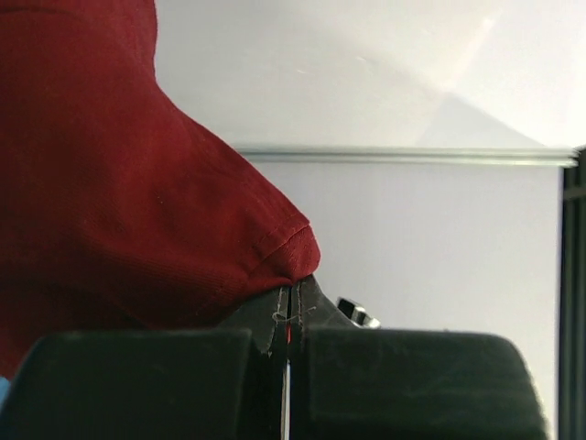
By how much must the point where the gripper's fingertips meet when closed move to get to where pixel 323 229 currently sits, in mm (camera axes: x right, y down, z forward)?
(77, 2, 725)

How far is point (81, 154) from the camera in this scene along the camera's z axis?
0.326 ft

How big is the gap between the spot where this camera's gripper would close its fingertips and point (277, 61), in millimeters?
399

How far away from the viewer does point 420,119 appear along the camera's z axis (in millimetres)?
704

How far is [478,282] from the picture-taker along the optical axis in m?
0.819

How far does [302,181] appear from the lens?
0.885 m

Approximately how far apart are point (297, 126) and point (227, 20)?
1.192 feet

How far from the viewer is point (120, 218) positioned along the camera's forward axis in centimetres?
9.9

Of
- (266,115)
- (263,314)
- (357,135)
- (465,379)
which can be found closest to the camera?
(465,379)

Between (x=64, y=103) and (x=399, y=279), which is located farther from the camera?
(x=399, y=279)

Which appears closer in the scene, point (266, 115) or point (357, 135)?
point (266, 115)

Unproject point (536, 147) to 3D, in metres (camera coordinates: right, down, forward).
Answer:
(0.541, -0.166, 0.787)

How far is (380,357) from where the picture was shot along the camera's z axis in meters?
0.032

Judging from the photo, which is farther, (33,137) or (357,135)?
(357,135)

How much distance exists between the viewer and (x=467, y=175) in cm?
82.3

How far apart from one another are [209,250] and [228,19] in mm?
355

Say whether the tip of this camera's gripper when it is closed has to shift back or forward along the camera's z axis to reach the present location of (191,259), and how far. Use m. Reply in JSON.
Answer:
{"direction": "back", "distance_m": 0.050}

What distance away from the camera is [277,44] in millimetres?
429

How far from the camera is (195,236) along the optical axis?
106 millimetres

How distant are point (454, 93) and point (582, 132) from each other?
365mm

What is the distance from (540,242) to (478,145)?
0.261 metres

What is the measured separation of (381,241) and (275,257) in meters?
0.777

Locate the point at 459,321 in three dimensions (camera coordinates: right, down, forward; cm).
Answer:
(38.5, 23.1, 82.3)

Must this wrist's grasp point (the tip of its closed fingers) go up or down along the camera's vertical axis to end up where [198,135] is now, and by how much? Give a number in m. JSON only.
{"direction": "up", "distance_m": 0.048}

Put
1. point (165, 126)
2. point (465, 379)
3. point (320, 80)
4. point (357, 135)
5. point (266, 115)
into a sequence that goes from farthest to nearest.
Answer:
point (357, 135) > point (266, 115) > point (320, 80) > point (165, 126) > point (465, 379)

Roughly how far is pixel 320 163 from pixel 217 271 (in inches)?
31.51

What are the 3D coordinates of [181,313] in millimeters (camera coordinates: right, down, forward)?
(-31, 25, 99)
